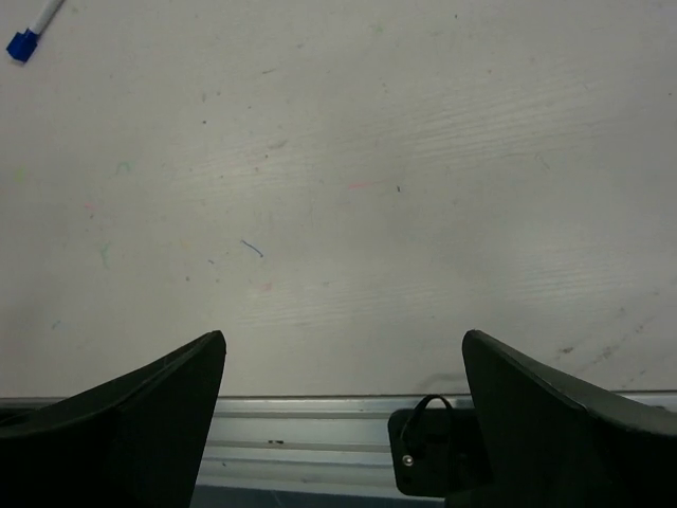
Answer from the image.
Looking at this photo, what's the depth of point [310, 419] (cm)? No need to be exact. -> Roughly 36 cm
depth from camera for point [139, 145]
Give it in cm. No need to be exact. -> Roughly 37 cm
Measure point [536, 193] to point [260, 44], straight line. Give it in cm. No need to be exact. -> Roughly 24 cm
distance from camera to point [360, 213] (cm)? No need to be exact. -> Roughly 32 cm
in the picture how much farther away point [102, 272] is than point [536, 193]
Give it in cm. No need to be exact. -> Roughly 12 cm
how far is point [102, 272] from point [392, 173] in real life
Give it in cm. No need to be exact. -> Roughly 30 cm
